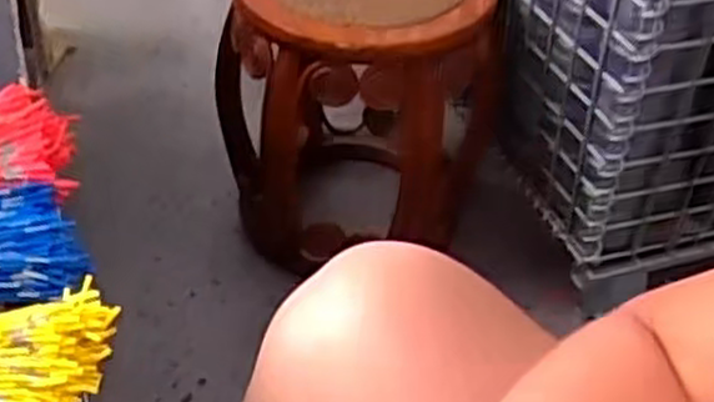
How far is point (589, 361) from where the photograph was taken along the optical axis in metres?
0.337

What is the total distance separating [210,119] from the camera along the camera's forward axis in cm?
144.6

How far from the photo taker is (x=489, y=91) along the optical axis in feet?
3.950

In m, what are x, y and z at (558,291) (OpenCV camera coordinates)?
(0.259, 0.117, 1.216)

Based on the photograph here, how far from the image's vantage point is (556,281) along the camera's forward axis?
4.050 ft

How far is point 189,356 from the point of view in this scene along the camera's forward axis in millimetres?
1145

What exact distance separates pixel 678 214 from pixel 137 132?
754 millimetres

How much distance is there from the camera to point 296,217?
123.0 cm

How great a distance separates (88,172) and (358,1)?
451 millimetres

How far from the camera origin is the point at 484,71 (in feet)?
3.855

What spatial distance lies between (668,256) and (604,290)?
3.75 inches

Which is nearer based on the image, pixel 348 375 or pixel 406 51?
pixel 348 375

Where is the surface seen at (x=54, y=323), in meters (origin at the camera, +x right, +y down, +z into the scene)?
(-0.142, 0.058, 0.436)

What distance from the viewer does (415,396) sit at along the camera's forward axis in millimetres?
443

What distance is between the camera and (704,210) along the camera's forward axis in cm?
114.5

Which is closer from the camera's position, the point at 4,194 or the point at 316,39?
the point at 4,194

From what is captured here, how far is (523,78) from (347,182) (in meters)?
0.371

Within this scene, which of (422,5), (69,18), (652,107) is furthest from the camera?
(69,18)

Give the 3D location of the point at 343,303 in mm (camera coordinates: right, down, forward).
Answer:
(-7, 51, 467)

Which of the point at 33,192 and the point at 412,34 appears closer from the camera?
the point at 33,192

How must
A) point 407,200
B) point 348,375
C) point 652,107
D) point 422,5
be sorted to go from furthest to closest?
1. point 407,200
2. point 422,5
3. point 652,107
4. point 348,375

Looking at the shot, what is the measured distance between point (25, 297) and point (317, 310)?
15.2 cm

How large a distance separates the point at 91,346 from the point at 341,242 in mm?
768
